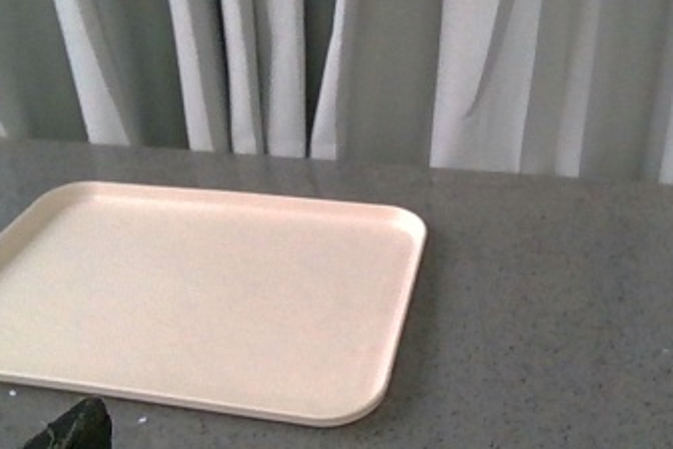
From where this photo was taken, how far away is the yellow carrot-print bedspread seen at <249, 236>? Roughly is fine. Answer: not visible
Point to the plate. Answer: <164, 298>
